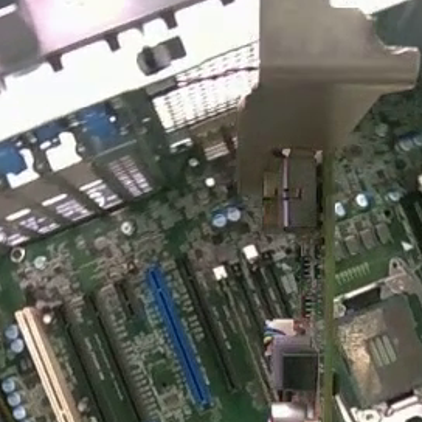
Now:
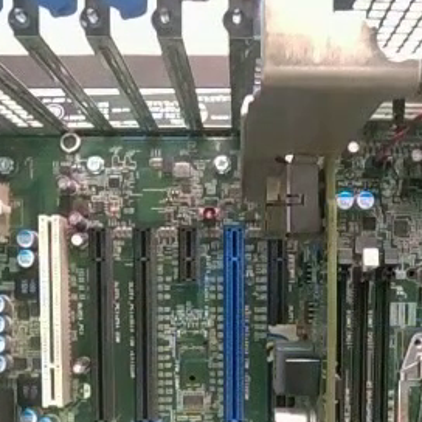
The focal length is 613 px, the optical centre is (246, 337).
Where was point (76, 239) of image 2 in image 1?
[47, 319]
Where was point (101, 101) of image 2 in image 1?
[22, 220]
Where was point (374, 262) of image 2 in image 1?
[255, 254]
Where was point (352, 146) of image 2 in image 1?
[211, 181]
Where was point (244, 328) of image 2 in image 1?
[186, 335]
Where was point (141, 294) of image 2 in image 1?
[105, 339]
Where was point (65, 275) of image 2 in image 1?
[49, 346]
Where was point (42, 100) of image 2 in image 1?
out of view
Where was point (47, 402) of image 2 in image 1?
out of view
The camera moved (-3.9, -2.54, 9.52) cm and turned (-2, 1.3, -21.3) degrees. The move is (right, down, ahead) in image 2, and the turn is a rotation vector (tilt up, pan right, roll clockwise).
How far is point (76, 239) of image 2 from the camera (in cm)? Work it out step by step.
Same point in image 1: (47, 319)
Lens distortion: small
With the camera's turn undone = (47, 319) rotated by (2, -1.3, 21.3) degrees = (55, 223)
Disparity in x = 55 - 76 = -21 px
Pixels from centre = 55 - 246 = -191 px
Depth = (focal length × move right - pixels from centre × move ahead) / disparity = (613 × (-3.9) - (-191) × 9.52) / (-21) = (-2390.7 - (-1818.32)) / (-21) = -572.38 / (-21) = 27.3 cm
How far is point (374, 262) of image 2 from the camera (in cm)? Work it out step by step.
Same point in image 1: (255, 254)
Lens distortion: small
With the camera's turn undone = (255, 254) rotated by (2, -1.3, 21.3) degrees = (275, 239)
Disparity in x = 275 - 374 = -99 px
Pixels from centre = 275 - 246 = 29 px
Depth = (focal length × move right - pixels from centre × move ahead) / disparity = (613 × (-3.9) - 29 × 9.52) / (-99) = (-2390.7 - 276.08) / (-99) = -2666.78 / (-99) = 26.9 cm
